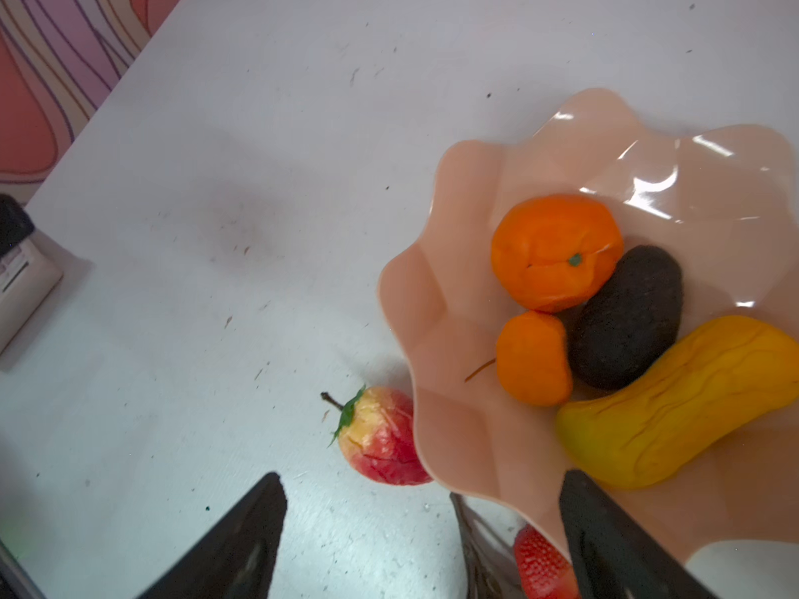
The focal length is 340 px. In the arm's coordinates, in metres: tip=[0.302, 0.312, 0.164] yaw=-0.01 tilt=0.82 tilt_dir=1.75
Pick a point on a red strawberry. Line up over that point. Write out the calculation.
Red strawberry: pixel (543, 567)
Where the gripper would land: (447, 458)
Gap right in the image ~ 0.047 m
Gap up in the image ~ -0.051 m
Image right, in the arm's axes = (cos(yaw), sin(yaw)) = (cos(-0.01), sin(-0.01)) = (1.000, -0.010)
Image up, in the arm's axes = (-sin(yaw), cos(yaw)) = (0.010, 1.000)
Move = gap right * image right + gap up * image up = 0.047 * (1.000, -0.010) + (-0.051) * (0.010, 1.000) = (0.046, -0.051) m
Target = tip + move = (0.302, 0.312) + (0.046, -0.051) = (0.348, 0.261) m
Length of the move = sqrt(0.046**2 + (-0.051)**2) = 0.069 m
Lined up to begin with (within 0.02 m)? 0.069 >= 0.02, so no
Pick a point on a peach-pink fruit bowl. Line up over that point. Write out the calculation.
Peach-pink fruit bowl: pixel (477, 170)
Where the gripper would land: (447, 458)
Gap right in the image ~ 0.025 m
Gap up in the image ~ 0.168 m
Image right, in the arm's axes = (cos(yaw), sin(yaw)) = (cos(-0.01), sin(-0.01)) = (1.000, -0.010)
Image up, in the arm's axes = (-sin(yaw), cos(yaw)) = (0.010, 1.000)
Move = gap right * image right + gap up * image up = 0.025 * (1.000, -0.010) + 0.168 * (0.010, 1.000) = (0.027, 0.168) m
Target = tip + move = (0.302, 0.312) + (0.027, 0.168) = (0.329, 0.480) m
Length of the move = sqrt(0.027**2 + 0.168**2) = 0.170 m
Lined up to begin with (within 0.02 m)? 0.170 >= 0.02, so no
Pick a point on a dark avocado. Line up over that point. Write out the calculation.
Dark avocado: pixel (627, 316)
Where the gripper would land: (447, 458)
Gap right in the image ~ 0.103 m
Gap up in the image ~ 0.069 m
Image right, in the arm's axes = (cos(yaw), sin(yaw)) = (cos(-0.01), sin(-0.01)) = (1.000, -0.010)
Image up, in the arm's axes = (-sin(yaw), cos(yaw)) = (0.010, 1.000)
Move = gap right * image right + gap up * image up = 0.103 * (1.000, -0.010) + 0.069 * (0.010, 1.000) = (0.104, 0.068) m
Target = tip + move = (0.302, 0.312) + (0.104, 0.068) = (0.406, 0.380) m
Length of the move = sqrt(0.104**2 + 0.068**2) = 0.124 m
Lined up to begin with (within 0.02 m)? 0.124 >= 0.02, so no
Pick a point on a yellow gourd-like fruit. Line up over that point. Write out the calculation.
Yellow gourd-like fruit: pixel (684, 400)
Where the gripper would land: (447, 458)
Gap right in the image ~ 0.117 m
Gap up in the image ~ 0.026 m
Image right, in the arm's axes = (cos(yaw), sin(yaw)) = (cos(-0.01), sin(-0.01)) = (1.000, -0.010)
Image up, in the arm's axes = (-sin(yaw), cos(yaw)) = (0.010, 1.000)
Move = gap right * image right + gap up * image up = 0.117 * (1.000, -0.010) + 0.026 * (0.010, 1.000) = (0.117, 0.025) m
Target = tip + move = (0.302, 0.312) + (0.117, 0.025) = (0.419, 0.337) m
Length of the move = sqrt(0.117**2 + 0.025**2) = 0.120 m
Lined up to begin with (within 0.02 m)? 0.120 >= 0.02, so no
